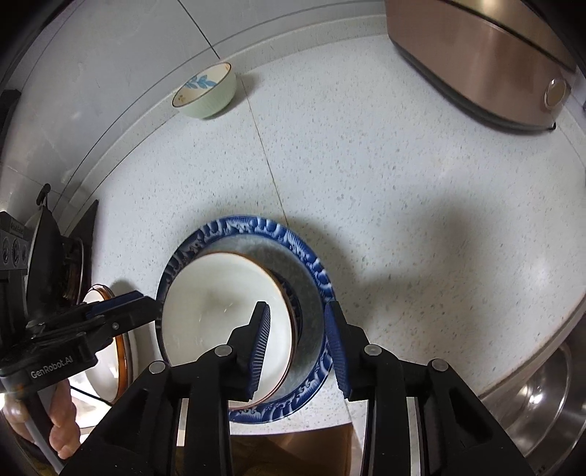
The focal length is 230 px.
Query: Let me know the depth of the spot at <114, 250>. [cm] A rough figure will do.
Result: 32
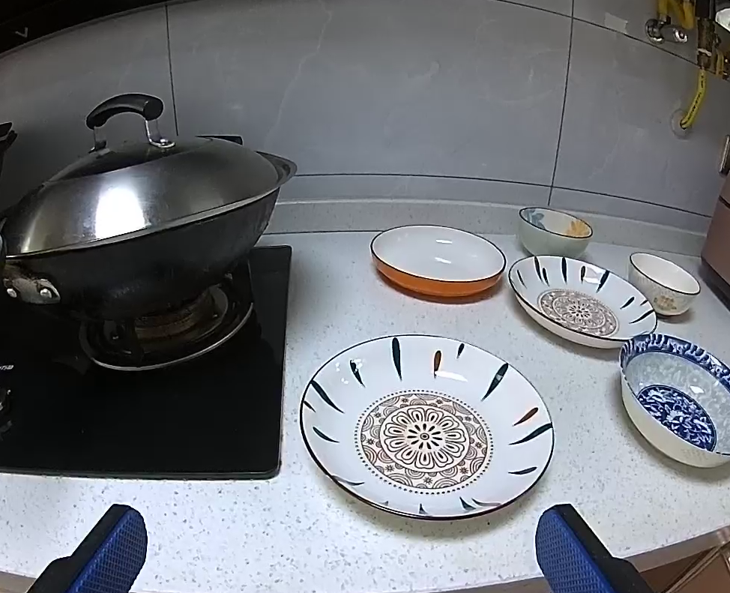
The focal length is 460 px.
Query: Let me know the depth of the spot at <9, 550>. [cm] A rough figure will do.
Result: 25
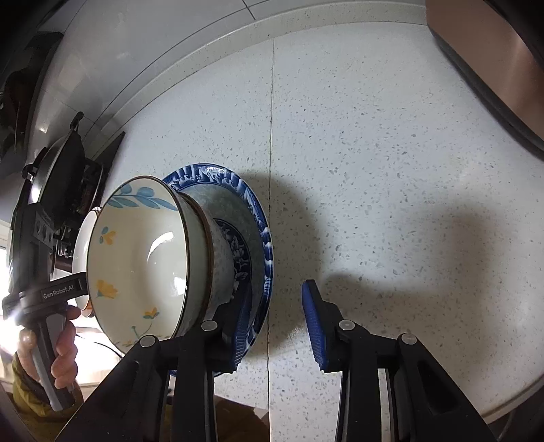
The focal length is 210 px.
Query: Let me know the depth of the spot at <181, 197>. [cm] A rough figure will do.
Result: 11
